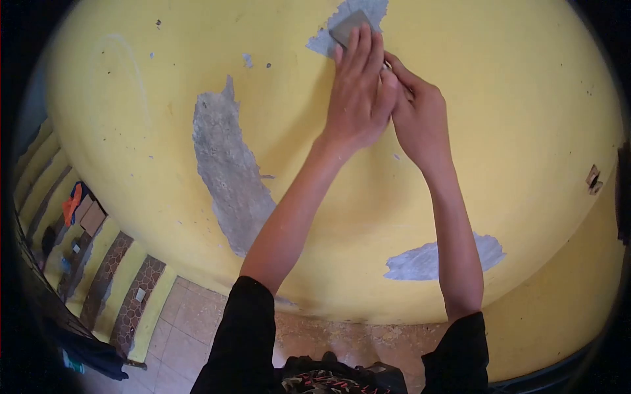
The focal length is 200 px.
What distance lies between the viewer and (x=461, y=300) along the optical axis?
21.5 cm

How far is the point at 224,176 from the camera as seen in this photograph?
462mm

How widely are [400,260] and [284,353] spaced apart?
1.226 metres

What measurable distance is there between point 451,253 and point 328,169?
0.634 ft

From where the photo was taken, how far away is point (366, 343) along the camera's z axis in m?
1.195

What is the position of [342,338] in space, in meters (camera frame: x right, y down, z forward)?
(0.147, 1.073, 1.213)

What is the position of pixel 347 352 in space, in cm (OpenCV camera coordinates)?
(17.9, 116.6, 113.0)

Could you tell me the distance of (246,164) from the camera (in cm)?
42.1

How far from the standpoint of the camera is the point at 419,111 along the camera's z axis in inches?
6.96

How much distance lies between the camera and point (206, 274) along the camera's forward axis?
1163 millimetres

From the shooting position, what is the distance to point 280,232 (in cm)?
26.3

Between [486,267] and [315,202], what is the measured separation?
83.3cm

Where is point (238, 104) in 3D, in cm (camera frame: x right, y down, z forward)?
(-15.6, -16.4, 32.3)

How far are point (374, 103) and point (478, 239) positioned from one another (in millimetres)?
544

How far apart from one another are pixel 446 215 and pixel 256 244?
257 mm

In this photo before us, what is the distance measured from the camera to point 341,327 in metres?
1.276

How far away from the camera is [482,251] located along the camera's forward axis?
505 mm
